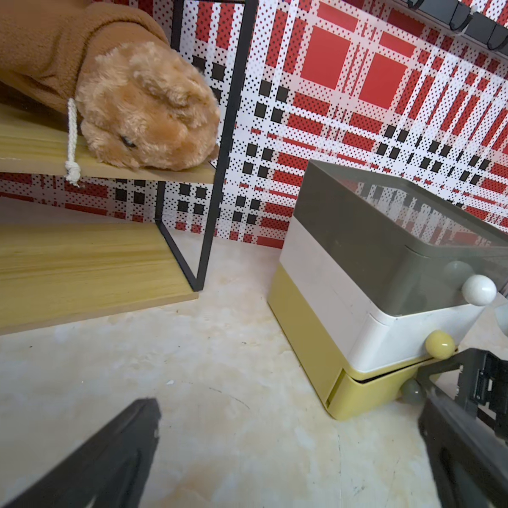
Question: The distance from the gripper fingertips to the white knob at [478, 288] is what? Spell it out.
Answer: Twenty-five centimetres

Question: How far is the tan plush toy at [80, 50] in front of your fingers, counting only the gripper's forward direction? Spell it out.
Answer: Twenty-one centimetres

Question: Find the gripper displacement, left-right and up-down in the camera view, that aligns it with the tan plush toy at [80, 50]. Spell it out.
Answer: Left: seventeen centimetres and up: twelve centimetres

